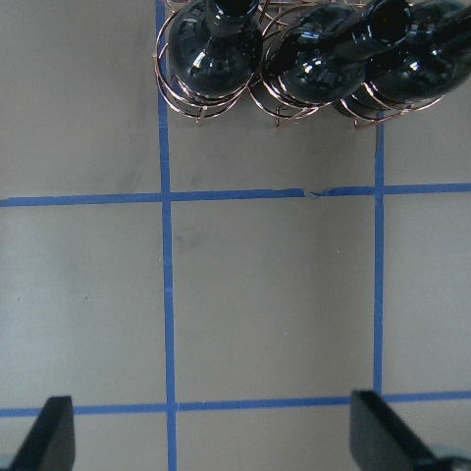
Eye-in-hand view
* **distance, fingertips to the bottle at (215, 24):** 205 mm
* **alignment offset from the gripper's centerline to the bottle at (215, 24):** right 11 mm / up 170 mm
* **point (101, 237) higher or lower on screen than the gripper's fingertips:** higher
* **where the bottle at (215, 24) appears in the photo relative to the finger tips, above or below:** above
